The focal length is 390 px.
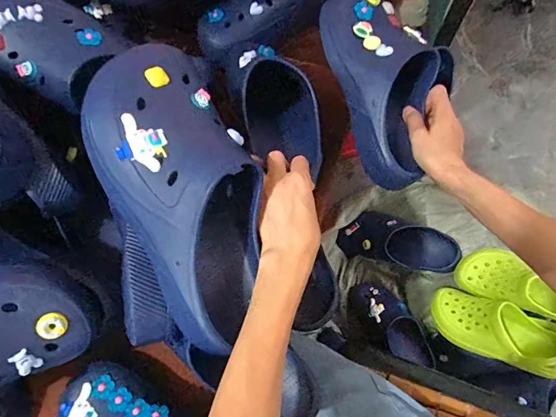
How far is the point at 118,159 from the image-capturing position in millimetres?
353

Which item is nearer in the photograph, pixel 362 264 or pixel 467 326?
pixel 467 326

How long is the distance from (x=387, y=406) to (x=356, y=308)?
44.2cm

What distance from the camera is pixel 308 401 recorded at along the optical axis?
0.44m

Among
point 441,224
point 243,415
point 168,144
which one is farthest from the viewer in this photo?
point 441,224

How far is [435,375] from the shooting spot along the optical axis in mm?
647

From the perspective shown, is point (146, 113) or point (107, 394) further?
point (107, 394)

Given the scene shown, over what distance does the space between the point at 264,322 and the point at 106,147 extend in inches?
8.11

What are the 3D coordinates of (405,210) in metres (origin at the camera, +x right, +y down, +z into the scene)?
(0.337, 0.006, 1.019)

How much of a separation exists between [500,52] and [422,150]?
1.27 m

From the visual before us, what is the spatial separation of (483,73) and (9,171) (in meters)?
1.55

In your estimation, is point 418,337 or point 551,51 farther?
point 551,51

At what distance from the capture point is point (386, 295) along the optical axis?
0.96 m

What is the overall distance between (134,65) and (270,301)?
0.813 ft

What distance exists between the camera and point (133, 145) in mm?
350

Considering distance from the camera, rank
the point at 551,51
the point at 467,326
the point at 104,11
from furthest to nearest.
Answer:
the point at 551,51 → the point at 467,326 → the point at 104,11

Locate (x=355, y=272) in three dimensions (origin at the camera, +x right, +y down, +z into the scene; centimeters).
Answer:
(21.0, 17.4, 103.1)

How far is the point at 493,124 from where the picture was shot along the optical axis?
1.34 m

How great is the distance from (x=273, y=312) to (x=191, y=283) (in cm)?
7.6

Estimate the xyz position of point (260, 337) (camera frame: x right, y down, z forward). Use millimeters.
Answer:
(-14, 108, 321)

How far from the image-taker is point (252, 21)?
64.8 centimetres

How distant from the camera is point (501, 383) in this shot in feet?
2.68

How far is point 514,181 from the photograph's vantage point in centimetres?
125.9
